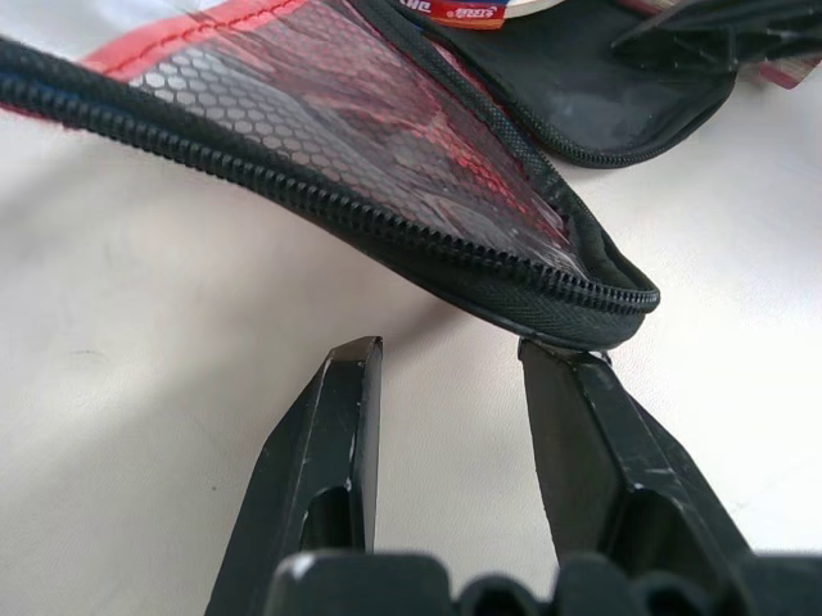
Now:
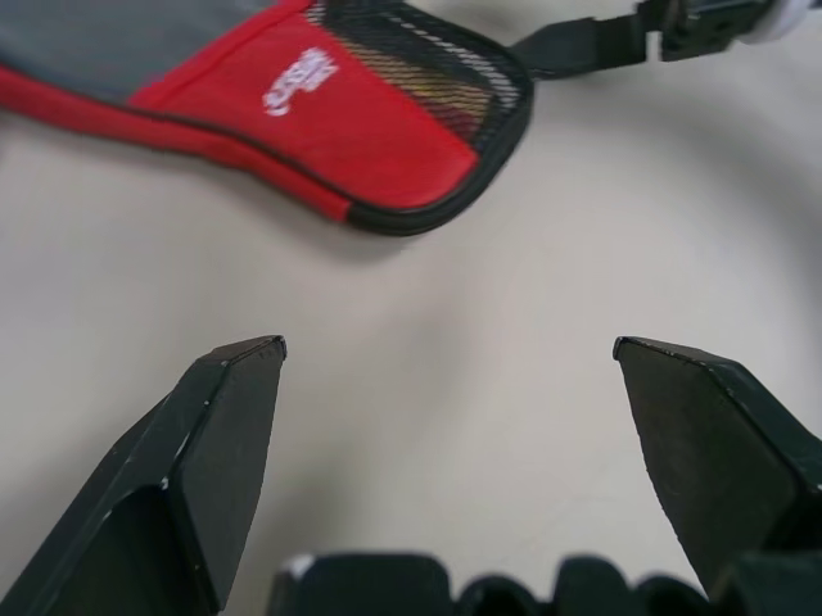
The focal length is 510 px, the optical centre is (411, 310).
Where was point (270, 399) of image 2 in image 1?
on the gripper
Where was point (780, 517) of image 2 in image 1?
on the gripper
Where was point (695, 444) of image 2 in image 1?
on the gripper
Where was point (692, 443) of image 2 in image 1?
on the gripper
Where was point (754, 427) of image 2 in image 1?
on the gripper
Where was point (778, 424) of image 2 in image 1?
on the gripper
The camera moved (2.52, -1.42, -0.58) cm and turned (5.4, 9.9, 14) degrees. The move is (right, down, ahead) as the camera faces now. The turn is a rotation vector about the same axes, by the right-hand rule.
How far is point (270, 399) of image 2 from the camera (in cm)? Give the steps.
In image 1: it moves with the camera, so can't triangulate
Estimated depth ~ 9.6 cm
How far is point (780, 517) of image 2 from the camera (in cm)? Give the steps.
In image 1: it moves with the camera, so can't triangulate
Estimated depth ~ 6.1 cm
